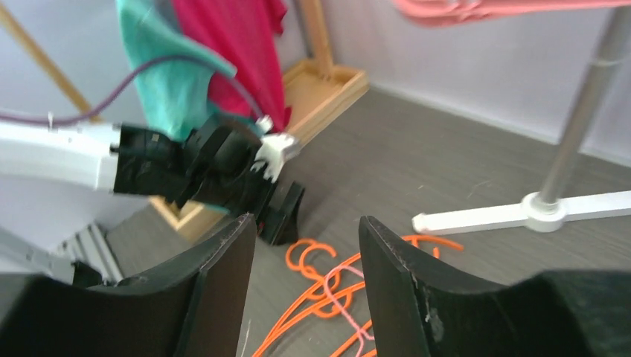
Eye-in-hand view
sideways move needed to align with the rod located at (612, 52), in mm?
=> Compared with the fingertips, the rod located at (612, 52) sits off to the side by 284 mm to the right.
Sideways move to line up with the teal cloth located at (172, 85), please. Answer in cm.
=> The arm's lateral step to align the jaws with the teal cloth located at (172, 85) is 18.8 cm to the left.
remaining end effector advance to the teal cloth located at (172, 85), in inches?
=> In the gripper's forward direction, the gap from the tips to the teal cloth located at (172, 85) measures 12.0 in.
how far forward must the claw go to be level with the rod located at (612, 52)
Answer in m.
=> The approach-axis offset between the TCP and the rod located at (612, 52) is 0.201 m.
